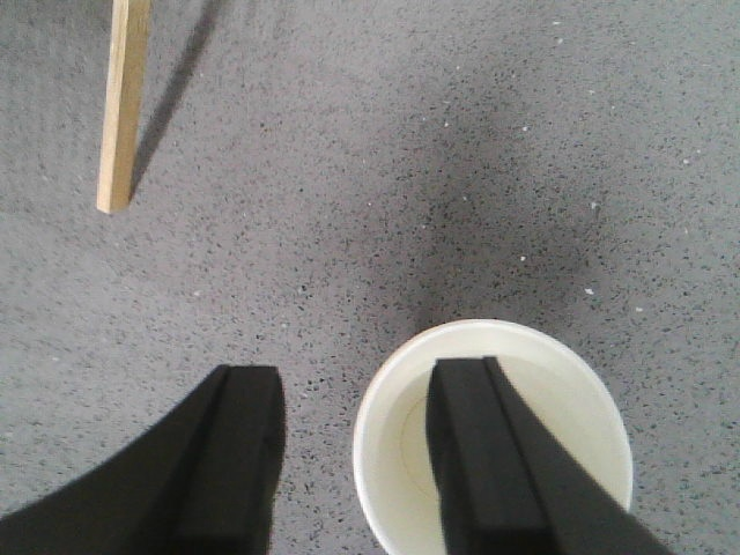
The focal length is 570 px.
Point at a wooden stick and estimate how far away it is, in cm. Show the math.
Location: (123, 104)
Edge pixels: (105, 105), (139, 107)
Size in pixels = √((139 - 105)² + (107 - 105)²) = 34 px
Physical size ≈ 2.0 cm
Distance from the camera = focal length × physical size / size in pixels = 570 × 2.0 / 34 = 33.5 cm
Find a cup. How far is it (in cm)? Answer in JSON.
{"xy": [572, 405], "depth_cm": 19.7}
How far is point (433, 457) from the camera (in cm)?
10.6
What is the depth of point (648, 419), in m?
0.302
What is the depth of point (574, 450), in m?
0.196
